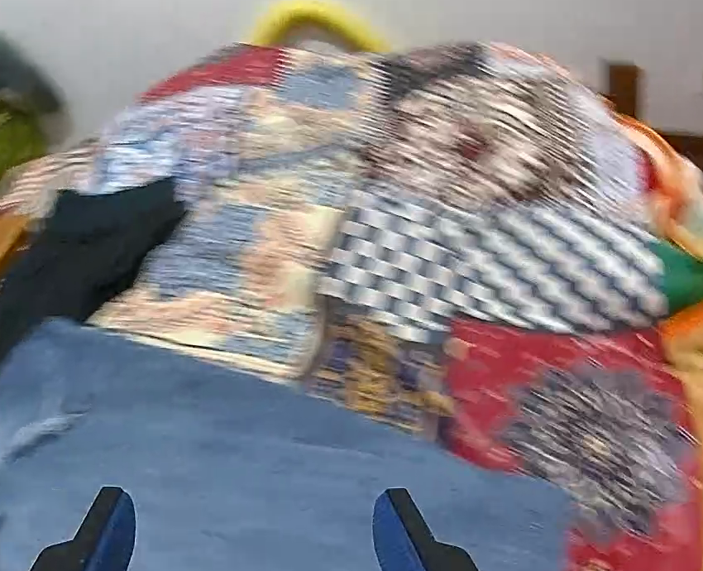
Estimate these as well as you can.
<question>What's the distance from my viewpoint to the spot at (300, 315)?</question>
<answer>32.8 centimeters</answer>
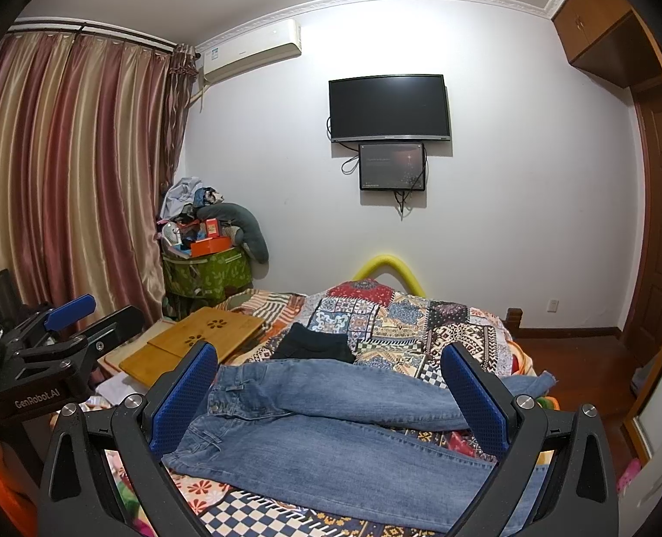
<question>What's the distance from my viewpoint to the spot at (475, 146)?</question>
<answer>134.3 centimeters</answer>
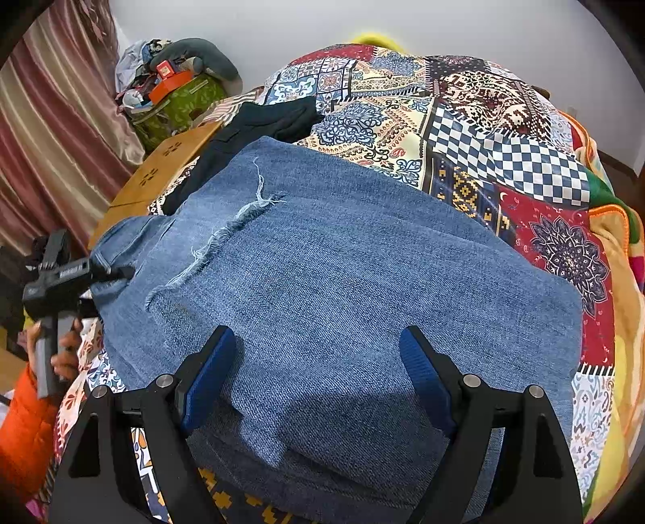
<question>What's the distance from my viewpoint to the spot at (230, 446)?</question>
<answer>9.3 centimeters</answer>
